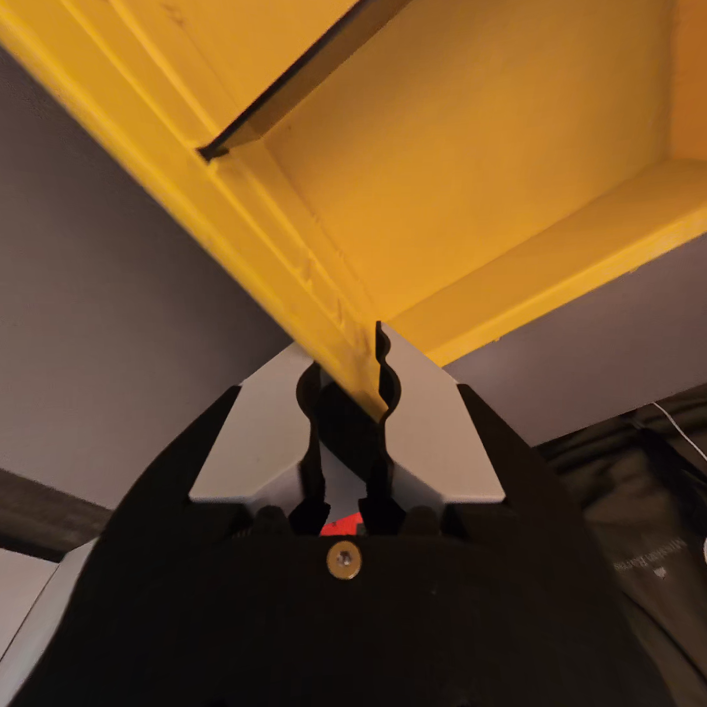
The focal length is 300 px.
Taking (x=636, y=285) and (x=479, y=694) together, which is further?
(x=636, y=285)

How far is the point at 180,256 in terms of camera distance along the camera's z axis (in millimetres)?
176

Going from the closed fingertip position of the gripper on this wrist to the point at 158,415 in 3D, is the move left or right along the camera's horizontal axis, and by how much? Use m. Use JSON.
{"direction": "left", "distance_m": 0.166}

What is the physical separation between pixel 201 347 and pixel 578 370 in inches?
12.59

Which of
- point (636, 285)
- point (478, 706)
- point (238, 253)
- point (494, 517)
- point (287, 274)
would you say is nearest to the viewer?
point (478, 706)

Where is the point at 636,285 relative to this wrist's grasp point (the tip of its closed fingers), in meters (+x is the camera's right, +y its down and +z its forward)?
(0.211, -0.036, 0.067)

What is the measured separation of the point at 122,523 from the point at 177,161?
86 millimetres

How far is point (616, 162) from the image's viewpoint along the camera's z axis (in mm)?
169

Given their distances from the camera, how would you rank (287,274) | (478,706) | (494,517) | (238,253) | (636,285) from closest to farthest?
(478,706) → (494,517) → (238,253) → (287,274) → (636,285)

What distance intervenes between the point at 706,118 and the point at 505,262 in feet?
0.346

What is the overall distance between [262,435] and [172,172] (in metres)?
0.070

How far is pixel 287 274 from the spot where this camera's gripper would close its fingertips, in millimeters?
54

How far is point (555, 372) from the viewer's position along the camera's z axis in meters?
0.268

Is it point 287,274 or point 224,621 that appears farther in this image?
point 287,274

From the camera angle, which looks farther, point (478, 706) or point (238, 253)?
point (238, 253)

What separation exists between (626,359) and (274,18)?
0.343 metres

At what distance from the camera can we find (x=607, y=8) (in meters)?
0.131

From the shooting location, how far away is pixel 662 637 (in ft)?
0.844

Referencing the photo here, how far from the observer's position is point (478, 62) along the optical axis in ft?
0.454

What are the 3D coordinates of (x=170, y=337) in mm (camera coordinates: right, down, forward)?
(-128, -11, 208)

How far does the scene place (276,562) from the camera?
0.050 metres

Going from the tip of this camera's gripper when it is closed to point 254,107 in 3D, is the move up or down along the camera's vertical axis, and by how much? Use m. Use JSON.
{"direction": "up", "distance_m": 0.059}

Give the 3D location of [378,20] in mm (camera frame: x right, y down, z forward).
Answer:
(9, -121, 108)

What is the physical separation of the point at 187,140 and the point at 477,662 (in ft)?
0.426

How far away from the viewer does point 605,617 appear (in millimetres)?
47

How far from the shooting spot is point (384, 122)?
0.148m

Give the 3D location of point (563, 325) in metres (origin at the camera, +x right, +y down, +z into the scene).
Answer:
(0.168, -0.022, 0.236)
